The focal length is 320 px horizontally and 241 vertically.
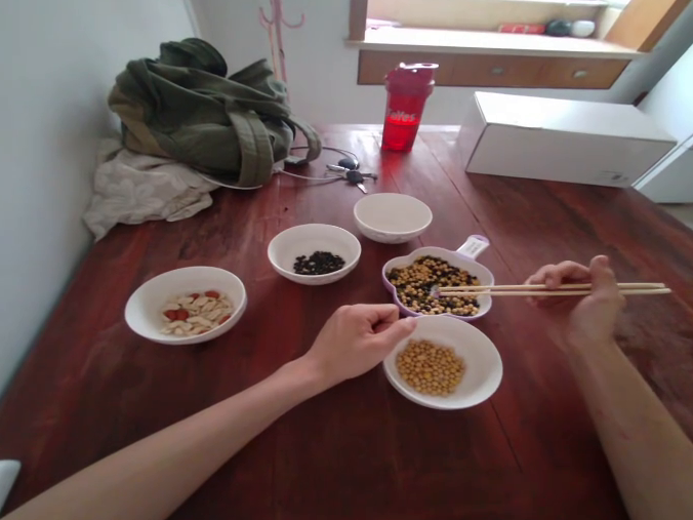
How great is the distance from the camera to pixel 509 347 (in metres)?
0.39

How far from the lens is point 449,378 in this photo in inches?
13.55

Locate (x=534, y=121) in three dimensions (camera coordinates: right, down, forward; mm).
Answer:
(349, -343, 598)

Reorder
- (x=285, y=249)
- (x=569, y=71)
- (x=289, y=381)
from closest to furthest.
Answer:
(x=289, y=381) → (x=285, y=249) → (x=569, y=71)

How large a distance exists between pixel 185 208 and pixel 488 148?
560 millimetres

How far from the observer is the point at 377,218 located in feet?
1.56

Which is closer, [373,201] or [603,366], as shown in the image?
[603,366]

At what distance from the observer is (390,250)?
0.50 metres

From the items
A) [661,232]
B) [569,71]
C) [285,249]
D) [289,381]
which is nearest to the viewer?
[289,381]

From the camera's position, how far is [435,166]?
697 mm

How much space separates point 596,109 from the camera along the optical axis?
26.60 inches

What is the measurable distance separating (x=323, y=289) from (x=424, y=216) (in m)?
0.21

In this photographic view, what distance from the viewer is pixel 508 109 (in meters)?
0.64

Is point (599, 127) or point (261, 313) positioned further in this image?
point (599, 127)

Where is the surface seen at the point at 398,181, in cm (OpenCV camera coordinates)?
(10.5, -20.8, 65.2)

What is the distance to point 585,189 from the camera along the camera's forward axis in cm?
66.4

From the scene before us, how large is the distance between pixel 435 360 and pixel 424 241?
25.1 cm

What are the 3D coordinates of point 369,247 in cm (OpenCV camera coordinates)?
(3.5, -2.4, 49.1)

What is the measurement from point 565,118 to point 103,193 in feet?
2.74

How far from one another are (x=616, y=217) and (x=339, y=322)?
2.014 ft

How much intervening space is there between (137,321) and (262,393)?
0.17 m

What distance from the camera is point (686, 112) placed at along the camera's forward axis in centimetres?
156.8

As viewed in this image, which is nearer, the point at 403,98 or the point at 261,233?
the point at 261,233
